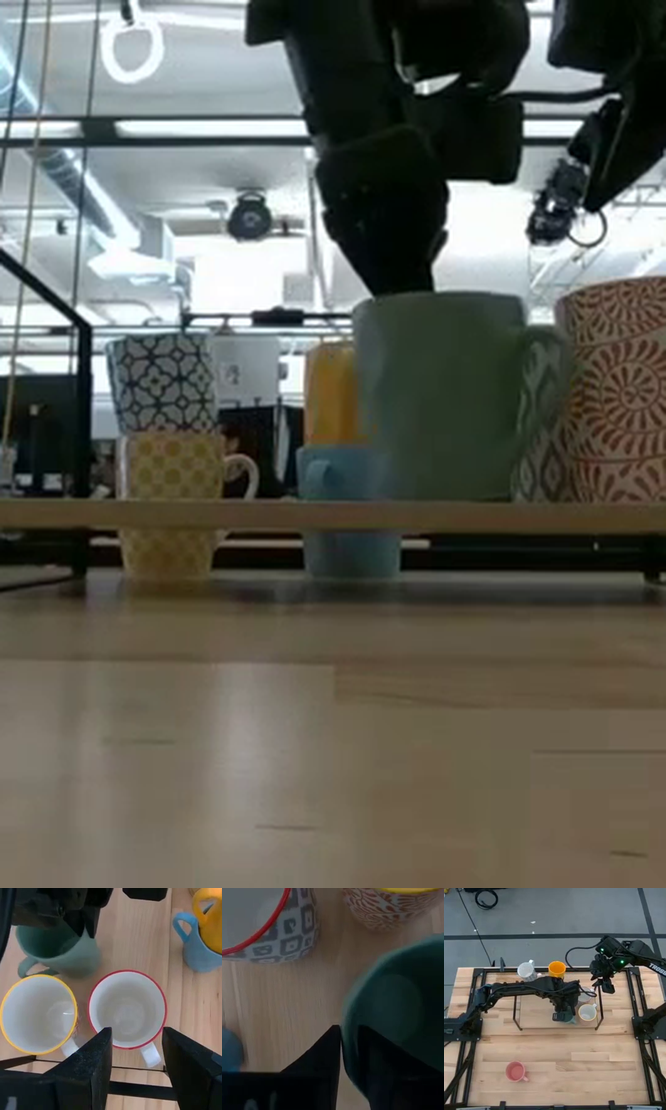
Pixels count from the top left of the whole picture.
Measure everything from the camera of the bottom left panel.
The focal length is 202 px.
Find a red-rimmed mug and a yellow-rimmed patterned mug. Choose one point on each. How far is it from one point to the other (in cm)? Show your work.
Red-rimmed mug: pixel (127, 1014), depth ≈ 32.0 cm
Yellow-rimmed patterned mug: pixel (39, 1014), depth ≈ 27.5 cm
Offset across the image ≈ 12.2 cm
Depth offset = 32.0 - 27.5 = 4.5 cm
Straight-line distance = √(offset across the image² + depth offset²) = √(12.2² + 4.5²) = 13.0 cm
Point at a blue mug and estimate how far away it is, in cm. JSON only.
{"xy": [203, 946], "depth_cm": 28.3}
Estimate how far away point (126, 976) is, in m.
0.223
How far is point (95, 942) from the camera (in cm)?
27.6
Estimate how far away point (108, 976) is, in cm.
21.5
